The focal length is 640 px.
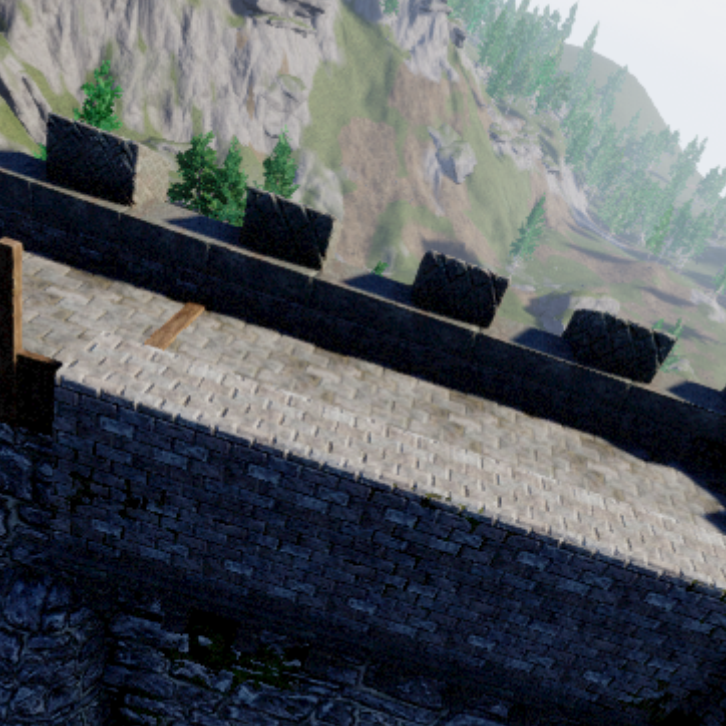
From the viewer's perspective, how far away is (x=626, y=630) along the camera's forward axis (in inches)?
277

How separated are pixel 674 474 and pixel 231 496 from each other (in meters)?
7.33

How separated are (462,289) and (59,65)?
81298mm

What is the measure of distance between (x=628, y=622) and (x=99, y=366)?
21.1 ft

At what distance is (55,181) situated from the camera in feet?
33.5

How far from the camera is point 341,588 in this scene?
7420 mm

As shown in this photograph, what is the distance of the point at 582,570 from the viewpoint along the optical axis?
6701 millimetres

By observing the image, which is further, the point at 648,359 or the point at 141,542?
the point at 648,359

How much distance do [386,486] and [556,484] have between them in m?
2.14

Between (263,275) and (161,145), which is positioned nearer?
(263,275)

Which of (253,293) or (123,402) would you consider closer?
(123,402)

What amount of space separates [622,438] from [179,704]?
8350 mm

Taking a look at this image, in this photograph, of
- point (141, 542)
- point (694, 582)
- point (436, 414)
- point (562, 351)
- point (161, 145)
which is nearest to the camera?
point (694, 582)

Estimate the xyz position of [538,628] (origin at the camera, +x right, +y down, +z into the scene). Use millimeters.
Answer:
(2074, 3126, 7237)

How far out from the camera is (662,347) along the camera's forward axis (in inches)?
391

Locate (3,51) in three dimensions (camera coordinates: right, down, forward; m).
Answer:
(-34.63, -30.11, 67.02)

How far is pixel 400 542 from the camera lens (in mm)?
6927

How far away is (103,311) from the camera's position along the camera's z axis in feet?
31.4

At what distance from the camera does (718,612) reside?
21.9 feet

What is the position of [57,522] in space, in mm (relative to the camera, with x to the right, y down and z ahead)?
(-3482, 1859, 7619)

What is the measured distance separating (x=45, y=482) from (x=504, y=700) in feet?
22.1

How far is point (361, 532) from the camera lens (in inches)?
273

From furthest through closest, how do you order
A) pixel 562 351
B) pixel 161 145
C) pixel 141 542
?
pixel 161 145 > pixel 562 351 > pixel 141 542
